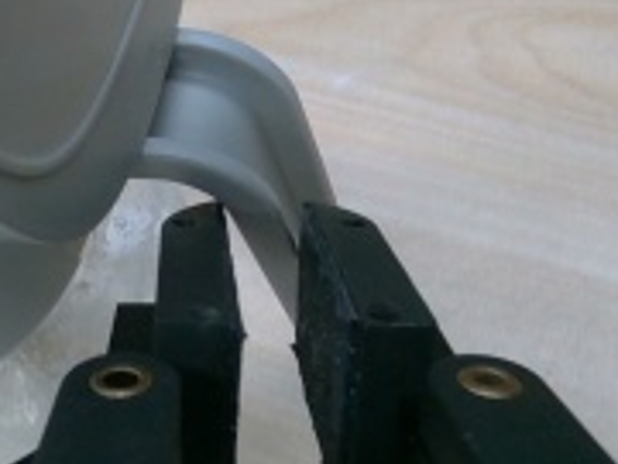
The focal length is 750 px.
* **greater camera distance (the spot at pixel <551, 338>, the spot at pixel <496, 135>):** the spot at pixel <496, 135>
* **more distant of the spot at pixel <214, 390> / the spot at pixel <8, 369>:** the spot at pixel <8, 369>
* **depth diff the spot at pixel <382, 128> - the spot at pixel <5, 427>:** 3.3 centimetres
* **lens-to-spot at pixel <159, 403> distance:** 6.6 centimetres
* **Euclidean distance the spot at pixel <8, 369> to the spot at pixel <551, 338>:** 12.9 centimetres
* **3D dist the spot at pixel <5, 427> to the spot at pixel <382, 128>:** 12.4 centimetres
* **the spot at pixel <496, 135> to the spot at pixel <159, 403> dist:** 15.2 centimetres
